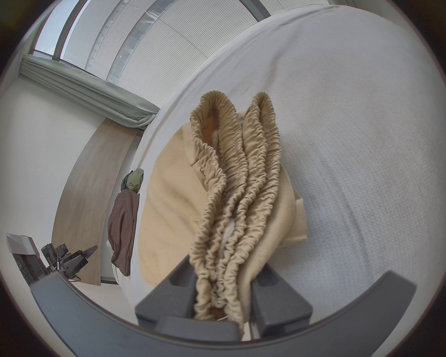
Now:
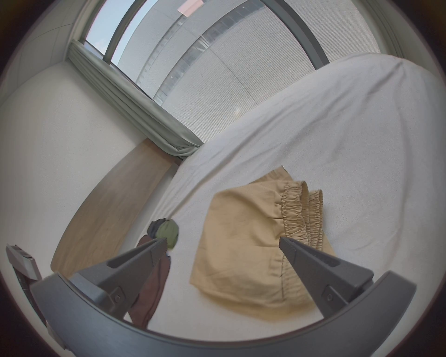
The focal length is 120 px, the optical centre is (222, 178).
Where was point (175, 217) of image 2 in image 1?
[140, 166]
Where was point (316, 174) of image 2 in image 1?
[222, 80]
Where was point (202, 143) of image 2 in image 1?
[159, 109]
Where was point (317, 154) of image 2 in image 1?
[226, 70]
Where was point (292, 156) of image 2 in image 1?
[212, 79]
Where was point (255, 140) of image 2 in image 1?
[194, 84]
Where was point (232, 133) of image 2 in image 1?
[181, 89]
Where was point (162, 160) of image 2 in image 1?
[125, 135]
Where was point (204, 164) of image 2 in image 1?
[160, 120]
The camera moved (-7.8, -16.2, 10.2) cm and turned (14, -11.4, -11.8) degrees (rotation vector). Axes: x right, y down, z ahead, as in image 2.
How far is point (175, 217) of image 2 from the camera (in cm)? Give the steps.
In image 1: (140, 166)
Lens distortion: too large to triangulate
Depth: about 51.4 cm
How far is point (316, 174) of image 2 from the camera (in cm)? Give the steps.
In image 1: (222, 80)
Lens distortion: too large to triangulate
Depth: about 19.0 cm
